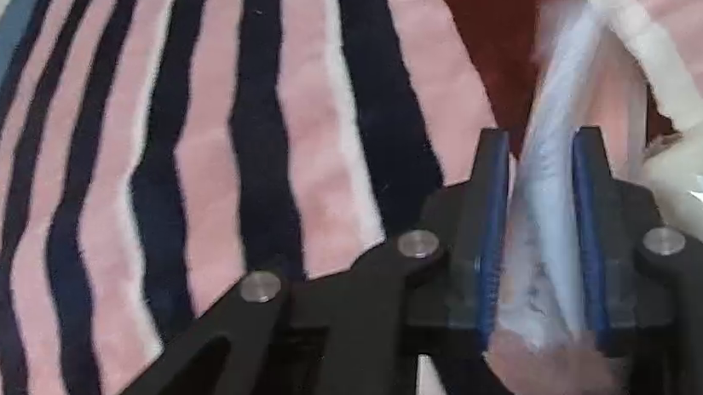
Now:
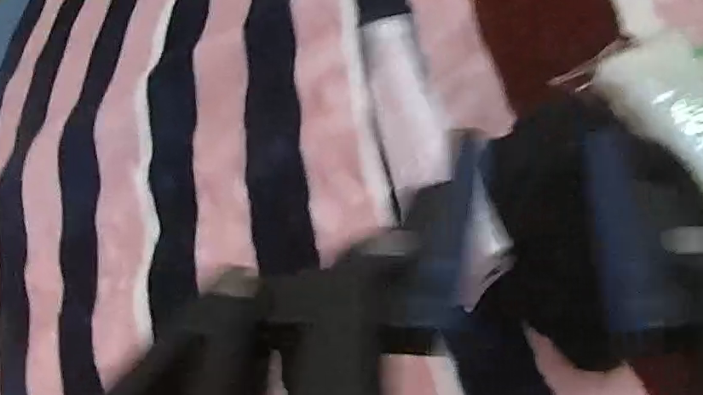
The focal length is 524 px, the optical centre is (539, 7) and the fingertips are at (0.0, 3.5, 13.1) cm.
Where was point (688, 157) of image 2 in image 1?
out of view
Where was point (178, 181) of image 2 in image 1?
[175, 300]
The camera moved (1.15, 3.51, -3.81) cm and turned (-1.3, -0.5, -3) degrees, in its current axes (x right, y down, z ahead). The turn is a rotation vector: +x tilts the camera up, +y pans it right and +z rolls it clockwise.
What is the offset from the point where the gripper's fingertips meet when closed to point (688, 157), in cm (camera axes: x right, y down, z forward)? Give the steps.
Same point in image 1: out of view, so can't triangulate
Depth by eye ~ 19.7 cm
Right of the camera ~ 6.0 cm
Down from the camera ~ 6.0 cm
Offset = (right, down, depth) - fingertips = (6.0, 6.0, 19.7) - (0.0, 3.5, 13.1) = (6.0, 2.5, 6.6) cm
Between the fingers? no
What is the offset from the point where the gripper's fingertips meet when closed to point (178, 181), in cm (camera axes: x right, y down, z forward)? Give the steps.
Same point in image 1: (175, 300)
Lens distortion: too large to triangulate
Depth by eye ~ 21.6 cm
Right of the camera ~ -19.0 cm
Down from the camera ~ 9.2 cm
Offset = (right, down, depth) - fingertips = (-19.0, 9.2, 21.6) - (0.0, 3.5, 13.1) = (-19.0, 5.7, 8.5) cm
Between the fingers? no
